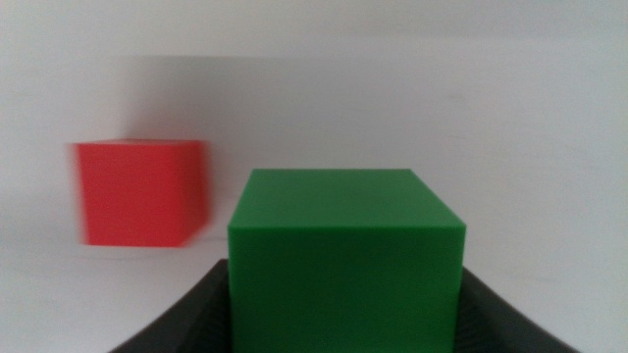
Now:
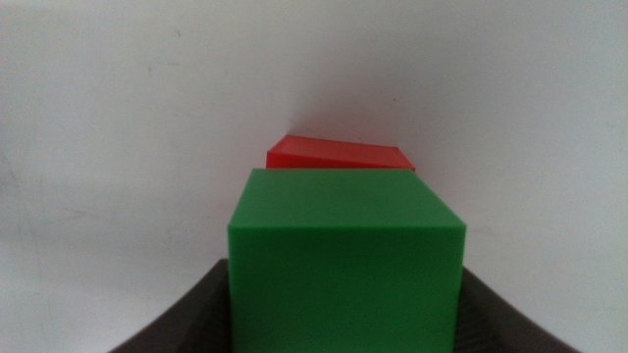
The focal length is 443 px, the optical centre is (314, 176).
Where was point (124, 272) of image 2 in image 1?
[31, 261]
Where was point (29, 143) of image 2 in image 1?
out of view
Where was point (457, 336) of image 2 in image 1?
on the gripper
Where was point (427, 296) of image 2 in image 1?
moved
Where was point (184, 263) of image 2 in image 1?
[76, 250]
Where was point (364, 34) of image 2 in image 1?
[188, 66]
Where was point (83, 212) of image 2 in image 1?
out of view
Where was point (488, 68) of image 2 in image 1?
[279, 83]
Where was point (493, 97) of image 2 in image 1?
[286, 104]
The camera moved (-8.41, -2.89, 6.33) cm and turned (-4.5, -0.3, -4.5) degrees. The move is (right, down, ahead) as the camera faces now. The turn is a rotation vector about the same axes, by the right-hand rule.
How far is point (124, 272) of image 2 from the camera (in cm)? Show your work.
Same point in image 1: (31, 261)
Lens distortion: small
Corrected for the turn = (31, 261) rotated by (4.5, 0.3, 4.5) degrees = (33, 203)
Parallax in x = 33 − 124 = -91 px
Pixels from centre = 33 − 314 = -281 px
Depth = (focal length × move right − pixels from centre × move ahead) ÷ parallax = (443 × (-8.41) − (-281) × 6.33) ÷ (-91) = (-3725.63 − (-1778.73)) ÷ (-91) = -1946.9 ÷ (-91) = 21.4 cm
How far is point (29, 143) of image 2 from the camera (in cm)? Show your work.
Same point in image 1: out of view, so can't triangulate
Depth ≈ 20.3 cm
